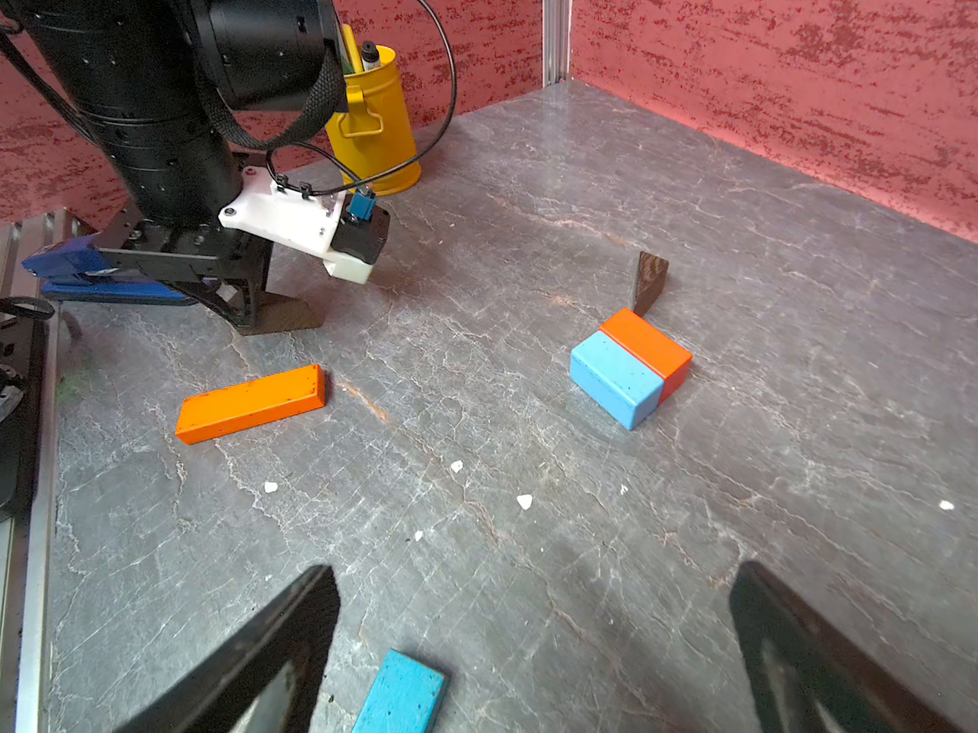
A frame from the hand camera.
Input: What is the lateral distance, with direction, from the gripper tips to the cube located at (609, 372)?
Output: right by 5.1 cm
